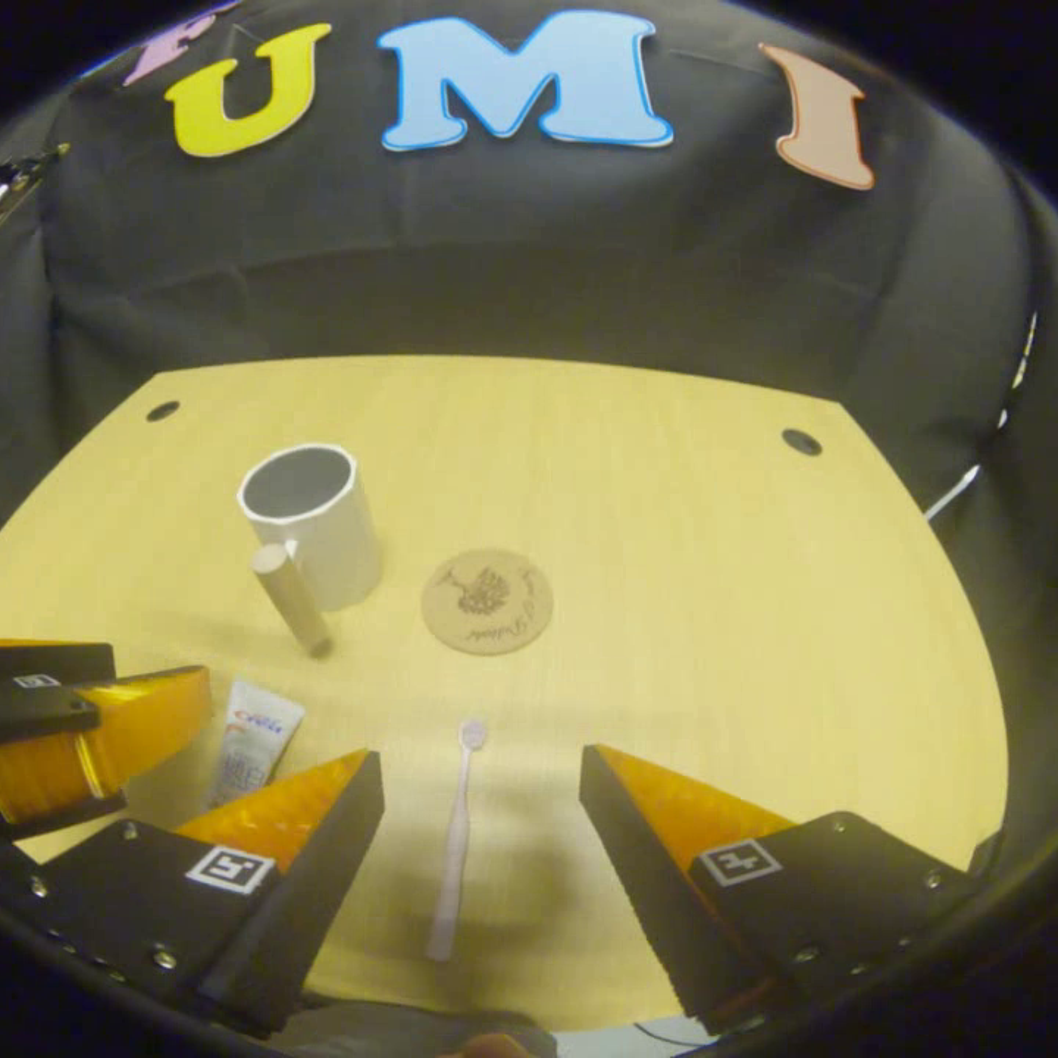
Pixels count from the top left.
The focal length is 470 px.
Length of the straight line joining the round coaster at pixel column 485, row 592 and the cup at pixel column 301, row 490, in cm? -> My estimate is 15.7 cm.
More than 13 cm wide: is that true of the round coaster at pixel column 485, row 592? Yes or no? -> no
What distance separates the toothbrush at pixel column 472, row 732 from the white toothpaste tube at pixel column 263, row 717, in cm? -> Roughly 12.2 cm.
